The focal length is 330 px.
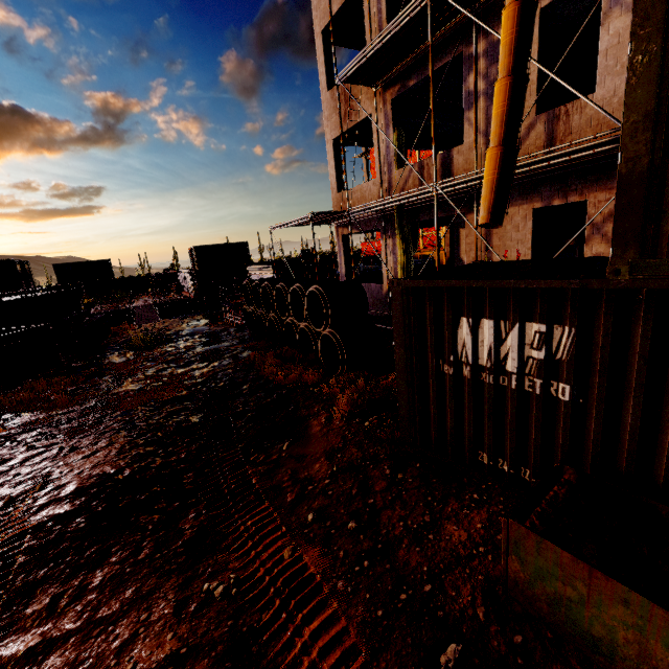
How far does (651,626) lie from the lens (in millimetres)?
2025

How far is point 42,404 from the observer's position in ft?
29.6

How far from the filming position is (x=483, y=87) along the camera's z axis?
8461 mm

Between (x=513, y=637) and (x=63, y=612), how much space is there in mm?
4068

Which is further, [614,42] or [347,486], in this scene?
[614,42]

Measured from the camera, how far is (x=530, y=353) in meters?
3.50

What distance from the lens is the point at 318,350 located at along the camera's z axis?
9023 millimetres

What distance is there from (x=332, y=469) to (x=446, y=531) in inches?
71.4

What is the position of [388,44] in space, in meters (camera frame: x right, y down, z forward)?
(1.47, -7.93, 9.14)

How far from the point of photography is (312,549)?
11.7 ft

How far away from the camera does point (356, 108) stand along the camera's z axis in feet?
41.9

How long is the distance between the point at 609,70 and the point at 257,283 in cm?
1077

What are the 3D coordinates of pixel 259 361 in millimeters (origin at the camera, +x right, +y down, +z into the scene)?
(-2227, 794, 9969)

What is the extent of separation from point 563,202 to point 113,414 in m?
11.4

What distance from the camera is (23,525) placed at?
170 inches

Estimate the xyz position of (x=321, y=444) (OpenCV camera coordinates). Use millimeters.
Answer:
(-219, 1848, 5605)

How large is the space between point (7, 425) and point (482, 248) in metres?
12.7

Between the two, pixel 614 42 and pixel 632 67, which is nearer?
pixel 632 67

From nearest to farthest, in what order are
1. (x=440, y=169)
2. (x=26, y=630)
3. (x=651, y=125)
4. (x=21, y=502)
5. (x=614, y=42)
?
1. (x=651, y=125)
2. (x=26, y=630)
3. (x=21, y=502)
4. (x=614, y=42)
5. (x=440, y=169)

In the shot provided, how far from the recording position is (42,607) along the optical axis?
3.31m

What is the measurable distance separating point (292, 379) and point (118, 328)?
15.4 m

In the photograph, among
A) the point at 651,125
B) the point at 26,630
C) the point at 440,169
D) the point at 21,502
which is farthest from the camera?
the point at 440,169

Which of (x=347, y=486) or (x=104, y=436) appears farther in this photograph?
(x=104, y=436)
